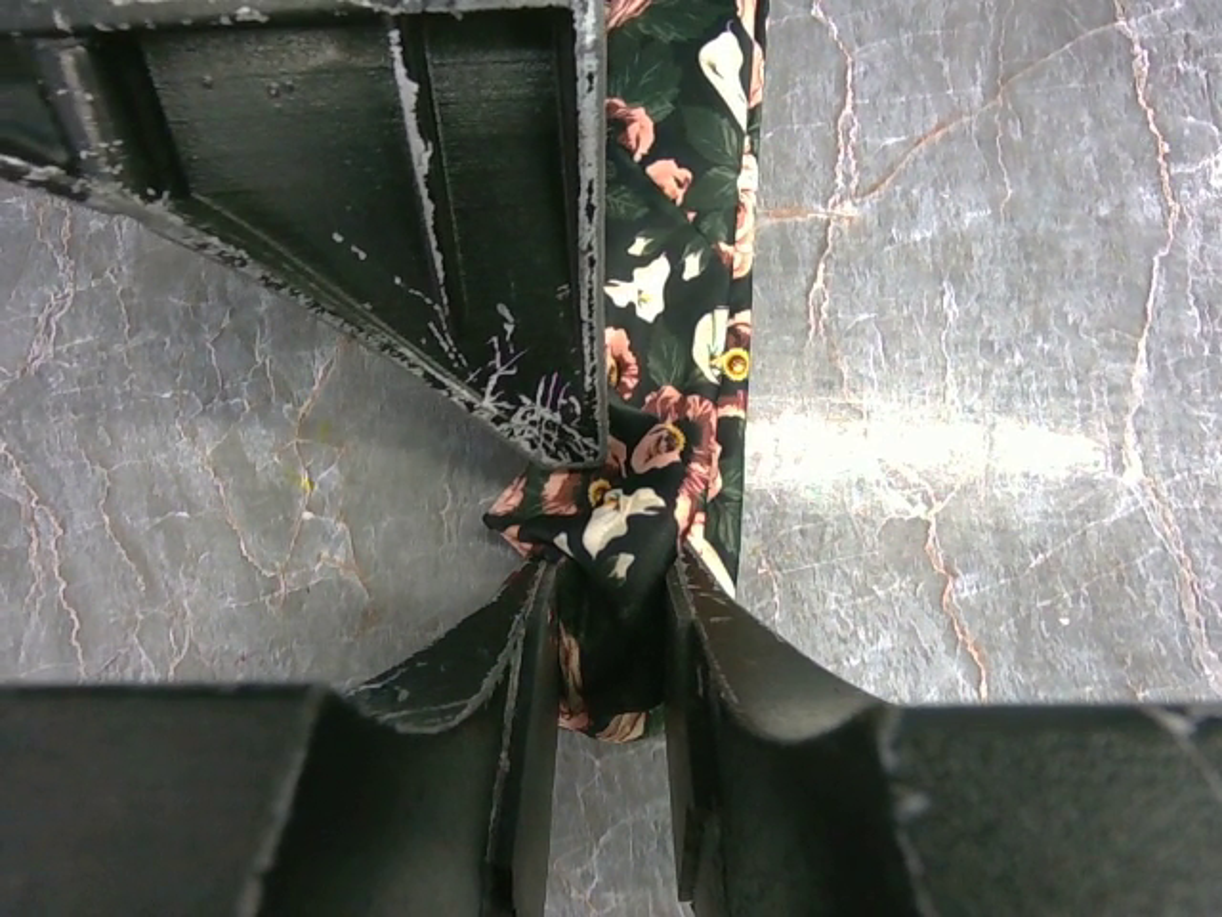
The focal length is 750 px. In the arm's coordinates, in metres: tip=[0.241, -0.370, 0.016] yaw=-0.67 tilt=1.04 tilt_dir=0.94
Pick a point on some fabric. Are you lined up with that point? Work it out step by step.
Fabric: pixel (684, 58)
Spot straight below the gripper: (613, 554)
Offset right in the picture ≈ 0.017 m
Offset up in the picture ≈ 0.103 m
Picture right, in the arm's axes = (cos(yaw), sin(yaw)) = (cos(-0.67), sin(-0.67)) = (0.784, -0.621)
Picture up, in the arm's axes = (-sin(yaw), cos(yaw)) = (0.621, 0.784)
Move = offset right × picture right + offset up × picture up = 0.017 × (0.784, -0.621) + 0.103 × (0.621, 0.784) = (0.077, 0.070) m
Goal = tip + move = (0.241, -0.370) + (0.077, 0.070) = (0.318, -0.300) m
Length of the move = √(0.077² + 0.070²) = 0.104 m
Lined up (within 0.02 m)? 0.104 ≥ 0.02, so no
